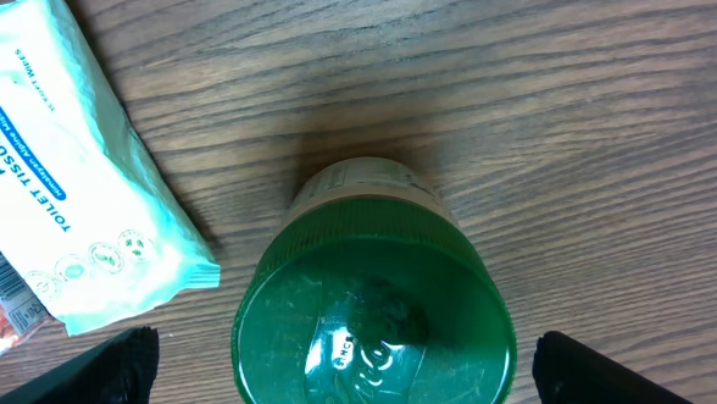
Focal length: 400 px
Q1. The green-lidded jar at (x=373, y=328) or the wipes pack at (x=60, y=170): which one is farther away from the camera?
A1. the wipes pack

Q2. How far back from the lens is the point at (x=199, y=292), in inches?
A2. 7.1 inches

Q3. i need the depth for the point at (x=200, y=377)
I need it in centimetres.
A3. 19.4 centimetres

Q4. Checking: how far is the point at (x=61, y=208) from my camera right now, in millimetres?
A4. 146 millimetres

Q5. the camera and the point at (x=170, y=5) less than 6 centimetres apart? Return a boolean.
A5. false

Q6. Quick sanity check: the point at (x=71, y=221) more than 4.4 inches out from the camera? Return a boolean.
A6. true

